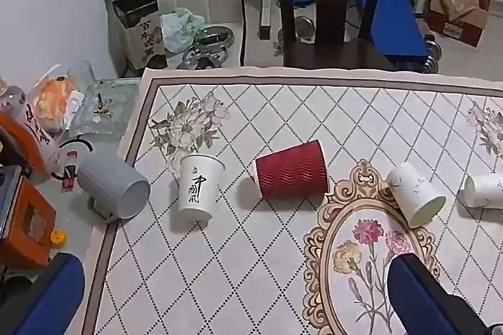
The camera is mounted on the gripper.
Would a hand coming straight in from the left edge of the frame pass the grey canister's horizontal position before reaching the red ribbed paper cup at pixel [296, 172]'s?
yes
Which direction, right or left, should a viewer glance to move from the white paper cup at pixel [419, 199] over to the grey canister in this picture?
left
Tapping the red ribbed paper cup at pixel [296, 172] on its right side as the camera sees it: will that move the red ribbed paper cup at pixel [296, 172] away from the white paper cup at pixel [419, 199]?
yes
